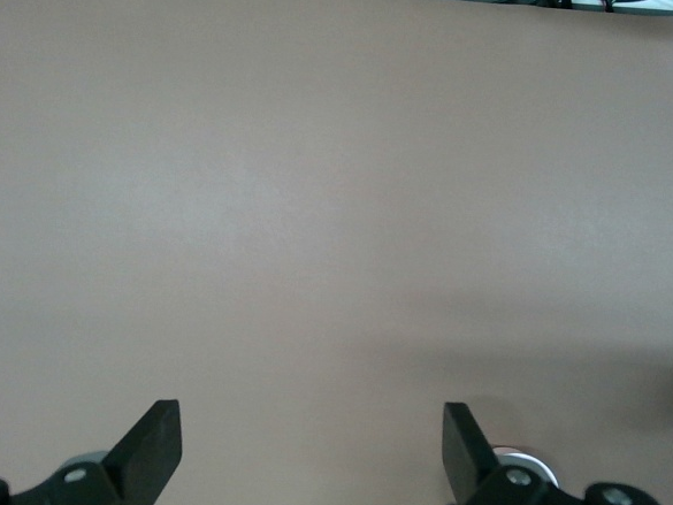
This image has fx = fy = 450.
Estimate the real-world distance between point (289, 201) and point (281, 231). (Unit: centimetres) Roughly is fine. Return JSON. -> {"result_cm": 4}
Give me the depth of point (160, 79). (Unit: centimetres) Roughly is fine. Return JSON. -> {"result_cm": 62}
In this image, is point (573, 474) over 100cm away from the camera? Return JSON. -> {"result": false}
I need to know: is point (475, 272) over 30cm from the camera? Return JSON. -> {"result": true}
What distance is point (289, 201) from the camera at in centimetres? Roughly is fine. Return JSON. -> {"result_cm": 62}
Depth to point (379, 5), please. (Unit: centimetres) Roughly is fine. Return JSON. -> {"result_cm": 61}
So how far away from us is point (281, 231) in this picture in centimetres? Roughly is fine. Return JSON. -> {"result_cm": 62}
